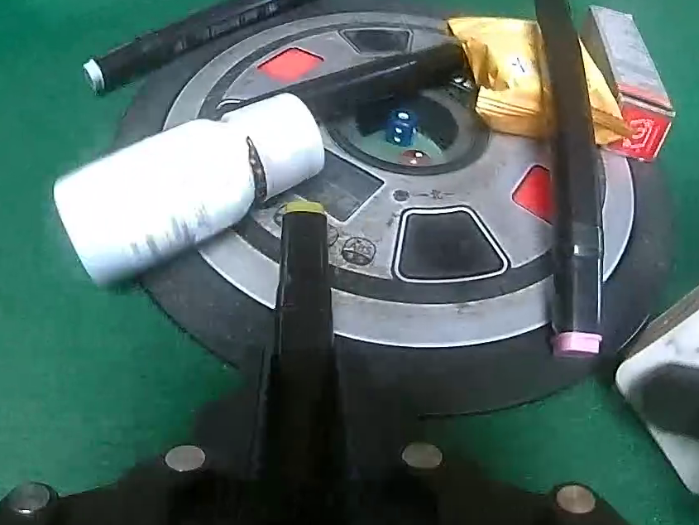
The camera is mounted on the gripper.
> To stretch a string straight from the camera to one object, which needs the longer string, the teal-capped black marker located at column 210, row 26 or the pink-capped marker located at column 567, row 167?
the teal-capped black marker
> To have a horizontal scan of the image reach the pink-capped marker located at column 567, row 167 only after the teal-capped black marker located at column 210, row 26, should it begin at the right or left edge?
left
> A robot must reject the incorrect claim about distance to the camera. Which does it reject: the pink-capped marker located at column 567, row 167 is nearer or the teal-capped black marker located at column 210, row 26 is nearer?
the teal-capped black marker is nearer
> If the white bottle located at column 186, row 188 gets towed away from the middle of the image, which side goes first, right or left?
left
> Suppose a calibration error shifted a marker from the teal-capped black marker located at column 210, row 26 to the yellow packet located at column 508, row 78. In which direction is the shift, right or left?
right
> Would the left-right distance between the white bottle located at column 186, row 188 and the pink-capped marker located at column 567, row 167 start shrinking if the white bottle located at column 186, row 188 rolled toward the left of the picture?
no
